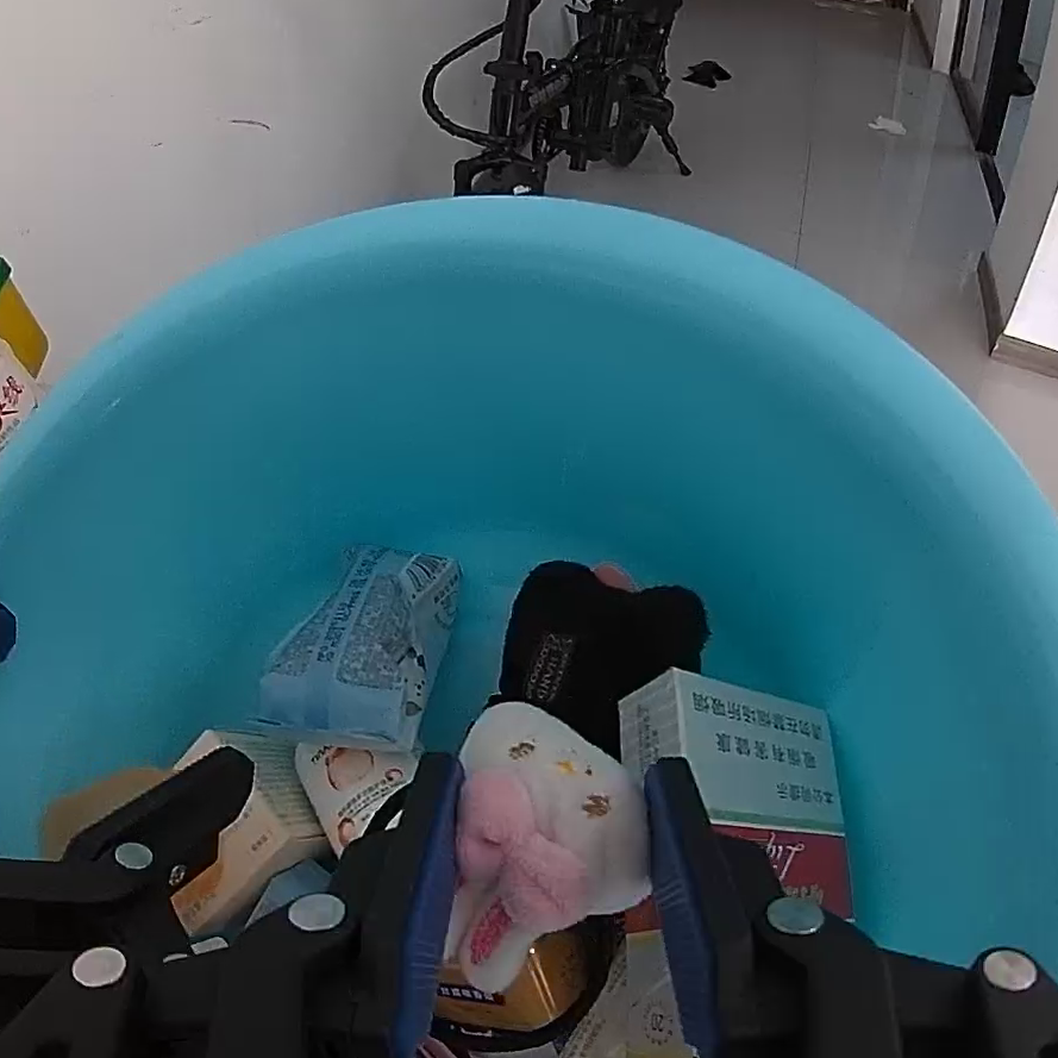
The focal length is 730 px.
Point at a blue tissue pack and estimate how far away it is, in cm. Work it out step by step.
Pixel: (365, 649)
Endpoints: (300, 623), (437, 668)
Apparent span = sqrt((437 - 300)^2 + (668 - 623)^2) = 144 px
Physical span: about 4.1 cm
Distance from the camera = focal length * physical span / apparent span = 730 * 4.1 / 144 = 20.8 cm
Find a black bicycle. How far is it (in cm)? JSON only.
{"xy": [562, 66], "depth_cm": 108.5}
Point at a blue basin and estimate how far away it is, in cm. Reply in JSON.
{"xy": [431, 411], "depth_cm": 19.0}
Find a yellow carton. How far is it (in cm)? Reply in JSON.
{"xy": [8, 315], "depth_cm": 38.0}
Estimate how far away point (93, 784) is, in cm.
19.5
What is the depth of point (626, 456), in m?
0.178
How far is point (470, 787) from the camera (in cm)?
11.3
